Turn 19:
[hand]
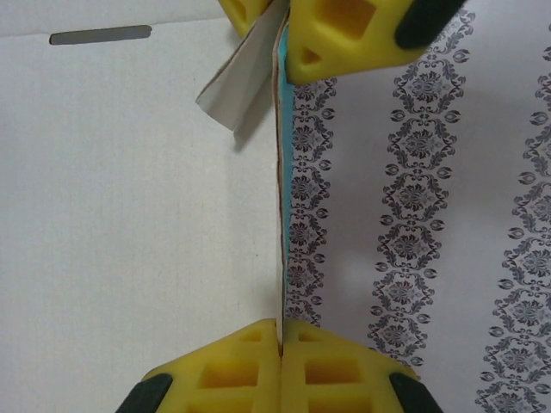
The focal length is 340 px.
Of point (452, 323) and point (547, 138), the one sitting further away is point (452, 323).
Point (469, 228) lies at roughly 373 mm from the camera.
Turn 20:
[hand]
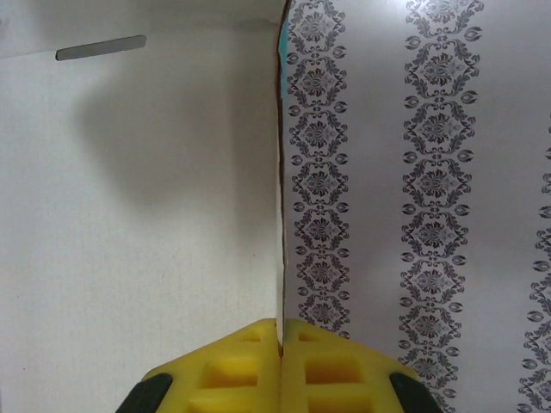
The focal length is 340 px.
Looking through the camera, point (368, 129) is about 386 mm away.
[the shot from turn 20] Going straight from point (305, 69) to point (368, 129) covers 102 mm.
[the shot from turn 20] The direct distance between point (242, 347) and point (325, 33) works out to 385 mm.
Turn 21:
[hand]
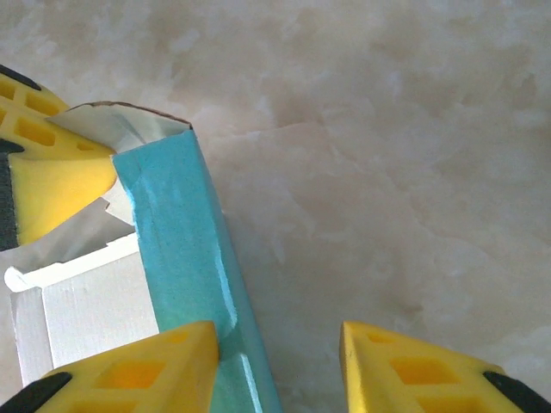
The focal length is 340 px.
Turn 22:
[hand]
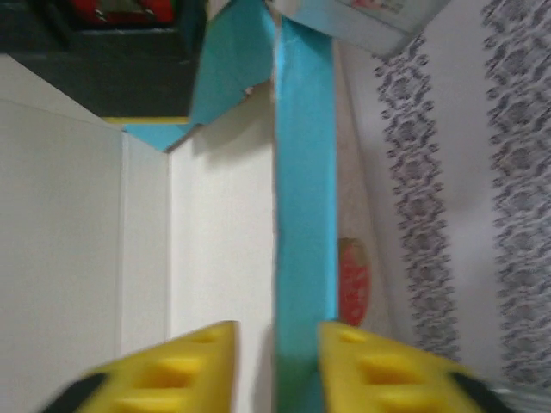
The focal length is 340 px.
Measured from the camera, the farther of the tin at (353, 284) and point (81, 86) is the tin at (353, 284).
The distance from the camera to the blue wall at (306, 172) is 92 mm.
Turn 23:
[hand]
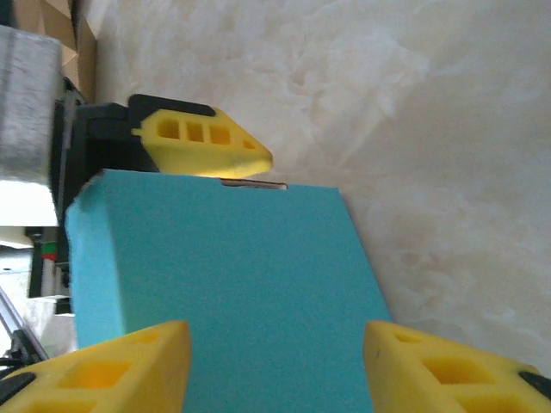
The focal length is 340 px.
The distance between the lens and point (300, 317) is 151 mm.
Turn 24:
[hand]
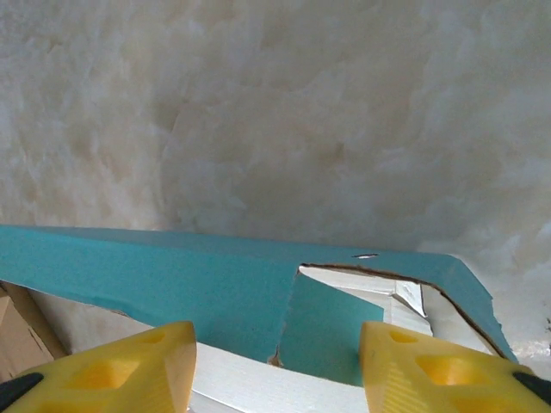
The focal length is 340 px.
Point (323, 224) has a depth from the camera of 223 mm.
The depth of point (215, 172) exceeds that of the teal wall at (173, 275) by 150 mm.
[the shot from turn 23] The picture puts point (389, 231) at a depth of 185 mm.
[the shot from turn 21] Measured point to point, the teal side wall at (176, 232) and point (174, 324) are 26 mm apart.
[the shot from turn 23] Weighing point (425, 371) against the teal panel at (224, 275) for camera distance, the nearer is point (425, 371).
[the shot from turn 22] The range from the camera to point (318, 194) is 93 mm.
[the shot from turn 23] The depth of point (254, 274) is 147 mm.
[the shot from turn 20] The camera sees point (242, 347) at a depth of 75 mm.
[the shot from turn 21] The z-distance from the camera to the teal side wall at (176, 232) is 100 mm.
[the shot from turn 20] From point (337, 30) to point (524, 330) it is 396 mm.
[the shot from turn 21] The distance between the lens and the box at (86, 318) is 247 mm.
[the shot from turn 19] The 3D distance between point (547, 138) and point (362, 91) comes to 190 mm.
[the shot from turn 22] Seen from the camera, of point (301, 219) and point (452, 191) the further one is point (452, 191).
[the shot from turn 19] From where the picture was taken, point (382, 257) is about 410 mm away.
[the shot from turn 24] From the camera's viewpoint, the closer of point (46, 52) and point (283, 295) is point (283, 295).
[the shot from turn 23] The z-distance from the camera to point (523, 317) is 147 mm.
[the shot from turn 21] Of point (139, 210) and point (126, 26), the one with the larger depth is point (126, 26).
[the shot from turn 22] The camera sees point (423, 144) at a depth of 482 mm.
